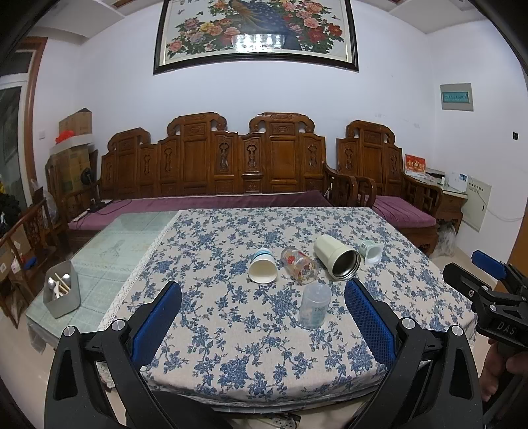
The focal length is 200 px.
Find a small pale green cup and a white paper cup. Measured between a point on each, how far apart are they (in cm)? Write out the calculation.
Small pale green cup: pixel (372, 252), depth ≈ 54.6 cm
White paper cup: pixel (262, 266), depth ≈ 48.7 cm
Offset across the image ≈ 32.9 cm
Depth offset = 54.6 − 48.7 = 5.9 cm
Distance = √(offset across the image² + depth offset²) = √(32.9² + 5.9²) = 33.4 cm
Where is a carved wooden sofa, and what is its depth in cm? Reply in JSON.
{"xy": [230, 164], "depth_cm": 154.9}
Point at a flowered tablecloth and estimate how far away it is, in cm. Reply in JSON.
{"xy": [230, 317], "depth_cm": 39.3}
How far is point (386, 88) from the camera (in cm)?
132.9
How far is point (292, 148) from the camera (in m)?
1.533
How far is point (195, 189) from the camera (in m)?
1.575
